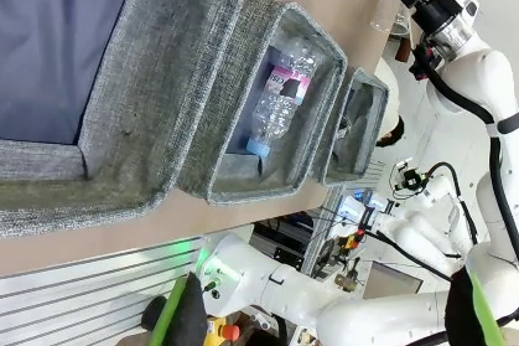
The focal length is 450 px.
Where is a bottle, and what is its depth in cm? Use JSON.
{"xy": [289, 81], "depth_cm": 57.9}
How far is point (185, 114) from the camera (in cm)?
34.7
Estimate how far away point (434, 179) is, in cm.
194.3
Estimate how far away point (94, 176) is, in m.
0.36
